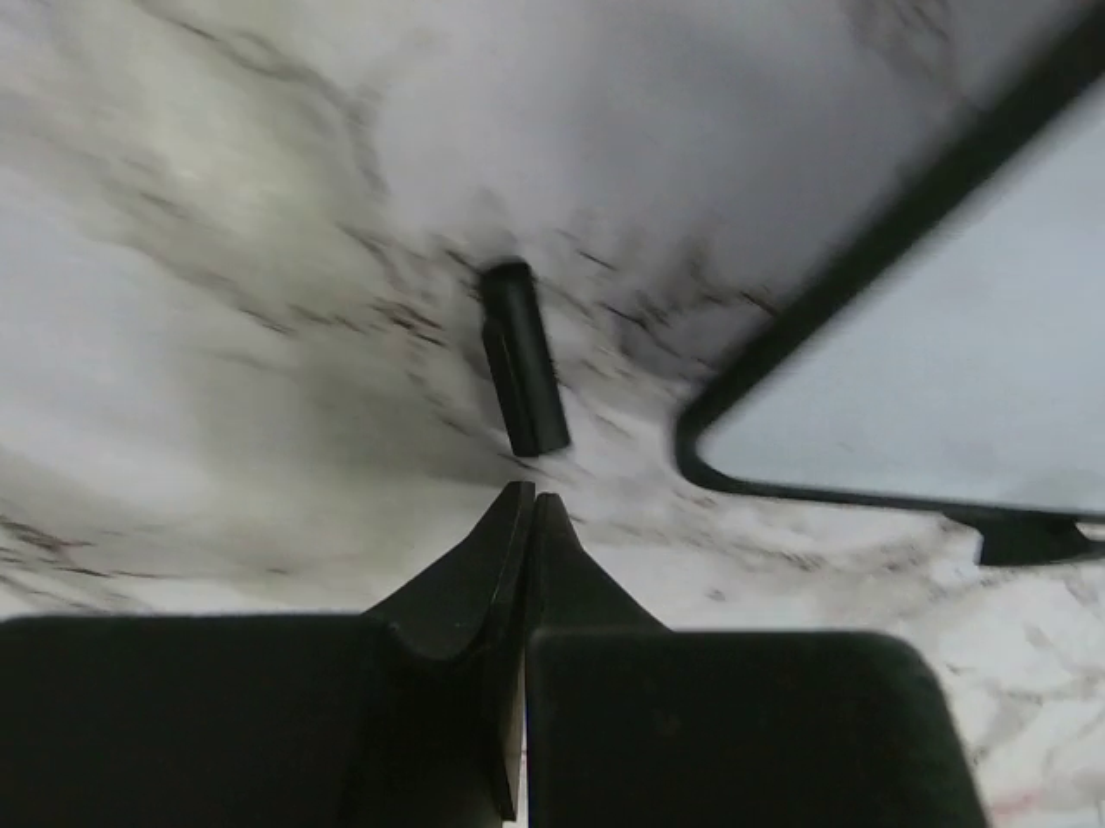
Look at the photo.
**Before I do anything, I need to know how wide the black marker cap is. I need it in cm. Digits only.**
1.2

